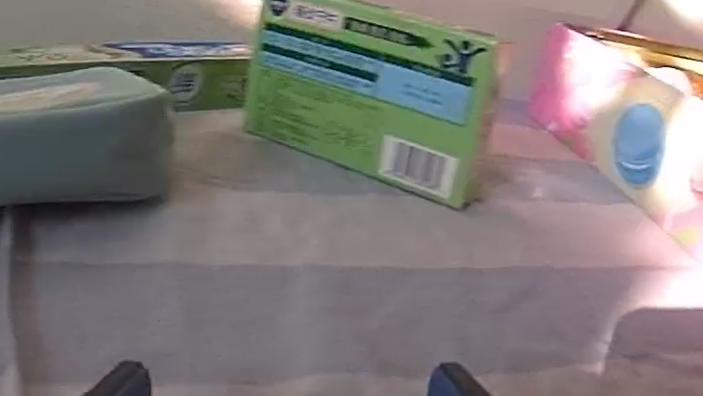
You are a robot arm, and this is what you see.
(1) the green cardboard box near (386, 93), width
(A) 24.9 cm (B) 8.0 cm (C) 14.1 cm
Solution: B
(2) How far would I have to move to get from the green cardboard box near (386, 93) to the striped grey cloth near (290, 302) in a straight line?
(A) 6.1 cm (B) 12.9 cm
Solution: B
